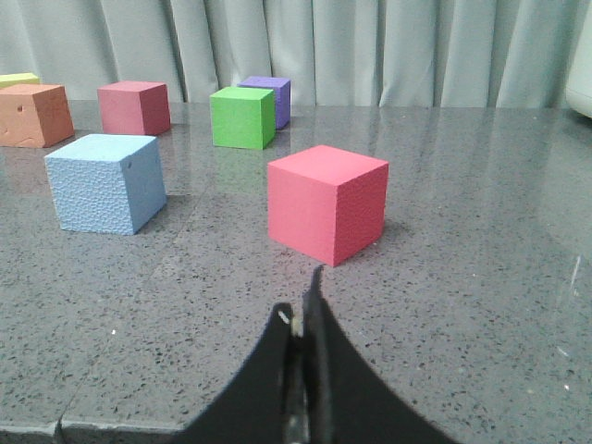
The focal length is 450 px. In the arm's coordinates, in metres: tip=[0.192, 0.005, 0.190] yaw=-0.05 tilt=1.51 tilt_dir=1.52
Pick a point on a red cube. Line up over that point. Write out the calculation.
Red cube: at (326, 203)
Spot straight below the gripper: below the image
Error right in the image: about 0.016 m
Error up in the image: about 0.173 m
Image right, in the arm's axes = (cos(yaw), sin(yaw)) = (cos(-0.05), sin(-0.05)) = (0.999, -0.050)
Image up, in the arm's axes = (-sin(yaw), cos(yaw)) = (0.050, 0.999)
Move = error right * image right + error up * image up = 0.016 * (0.999, -0.050) + 0.173 * (0.050, 0.999) = (0.025, 0.172) m
Goal = tip + move = (0.192, 0.005) + (0.025, 0.172) = (0.217, 0.177) m
Distance to move = sqrt(0.025^2 + 0.172^2) = 0.174 m
Lined up already (within 0.02 m)? 0.174 >= 0.02, so no
